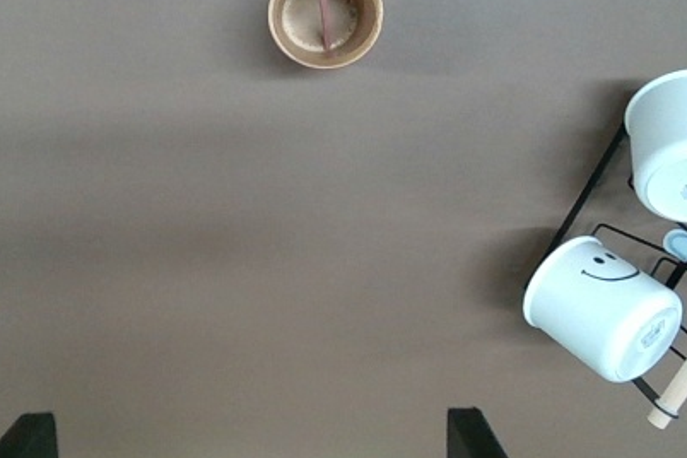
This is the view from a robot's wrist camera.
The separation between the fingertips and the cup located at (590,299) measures 0.42 m.
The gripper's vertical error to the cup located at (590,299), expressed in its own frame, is 0.07 m down.
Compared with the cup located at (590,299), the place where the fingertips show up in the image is lower.
